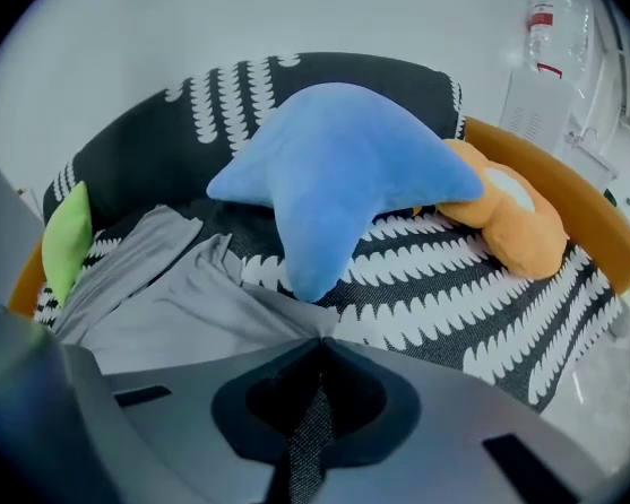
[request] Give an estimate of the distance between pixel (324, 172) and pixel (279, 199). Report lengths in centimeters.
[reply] About 4.9 centimeters apart.
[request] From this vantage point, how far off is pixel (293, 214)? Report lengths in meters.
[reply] Around 0.145 meters.
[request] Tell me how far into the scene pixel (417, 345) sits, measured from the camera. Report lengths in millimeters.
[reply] 127 millimeters or so.
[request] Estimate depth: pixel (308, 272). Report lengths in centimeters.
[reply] Looks like 13.9 centimeters.
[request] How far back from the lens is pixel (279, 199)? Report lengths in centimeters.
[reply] It's 15.8 centimeters away.
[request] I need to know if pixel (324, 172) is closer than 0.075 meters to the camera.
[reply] No.
